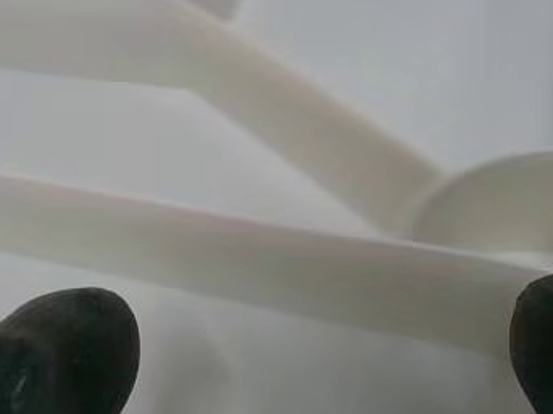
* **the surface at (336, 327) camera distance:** 0.130 m.
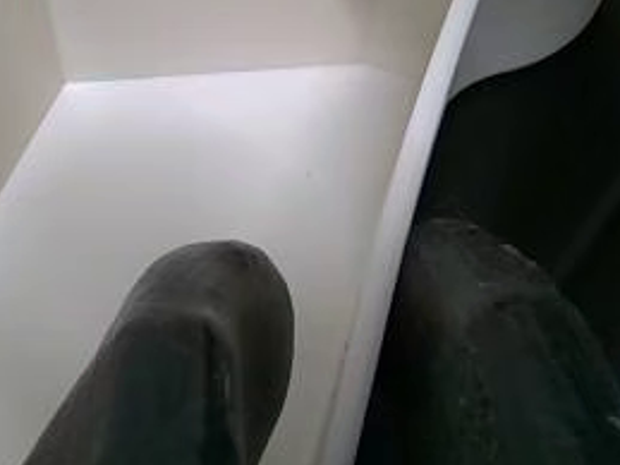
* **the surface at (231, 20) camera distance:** 0.154 m.
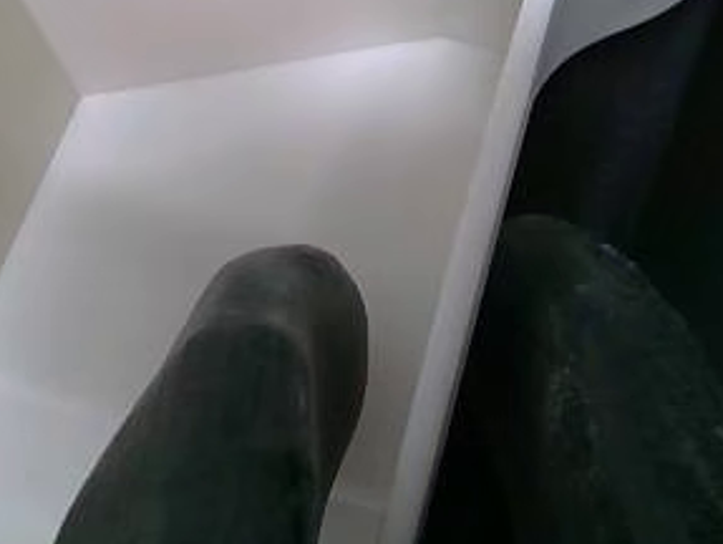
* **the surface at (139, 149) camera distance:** 0.138 m.
